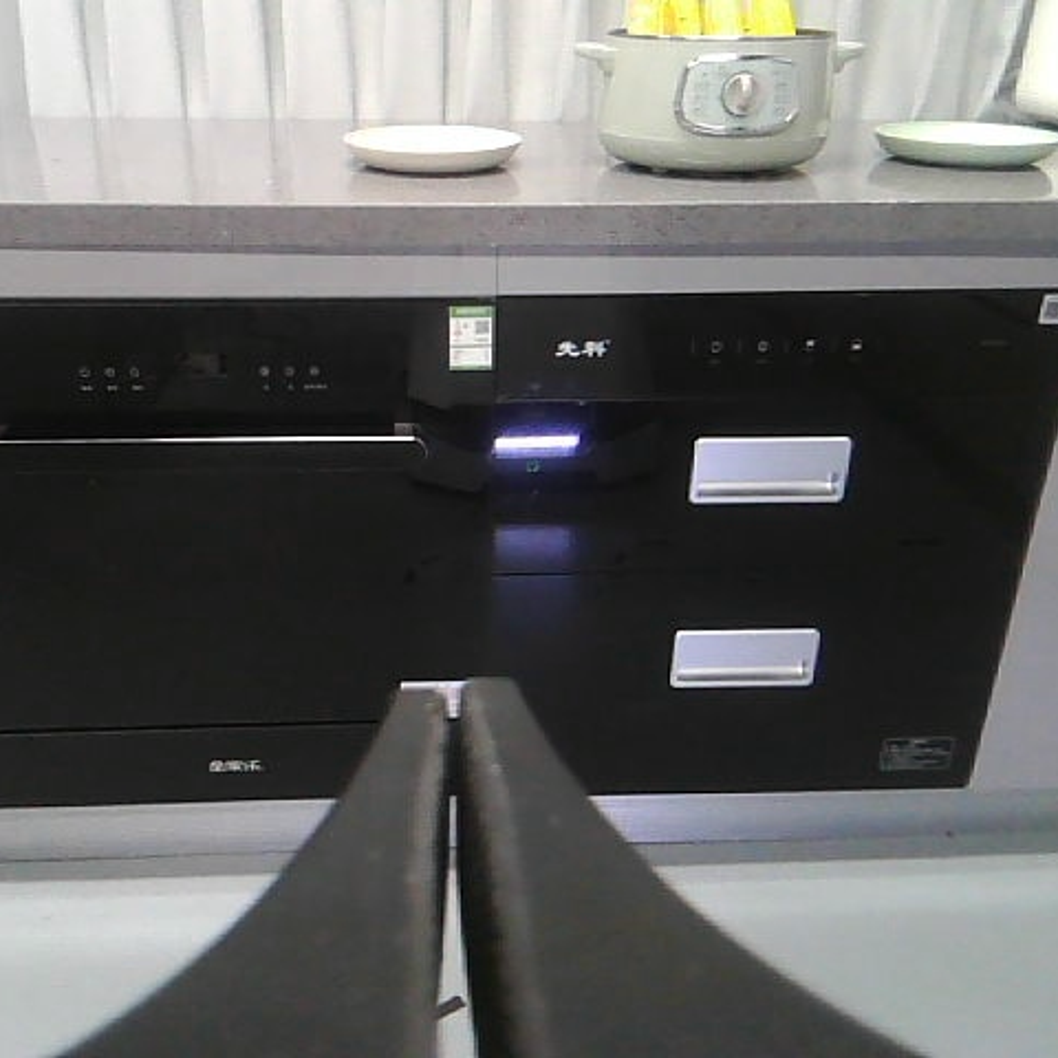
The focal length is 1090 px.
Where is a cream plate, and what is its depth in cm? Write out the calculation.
Location: (389, 142)
Edges: (351, 149), (512, 149)
Size in pixels = 512 - 351 = 161 px
True size ≈ 17.2 cm
Depth = focal length · true size / size in pixels = 1090 · 17.2 / 161 = 116.4 cm
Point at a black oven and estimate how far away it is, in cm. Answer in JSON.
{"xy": [726, 519], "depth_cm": 117.8}
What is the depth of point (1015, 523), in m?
1.20
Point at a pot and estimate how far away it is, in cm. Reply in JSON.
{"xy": [702, 104], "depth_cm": 111.3}
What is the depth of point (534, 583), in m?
1.20
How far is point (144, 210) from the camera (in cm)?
99.7
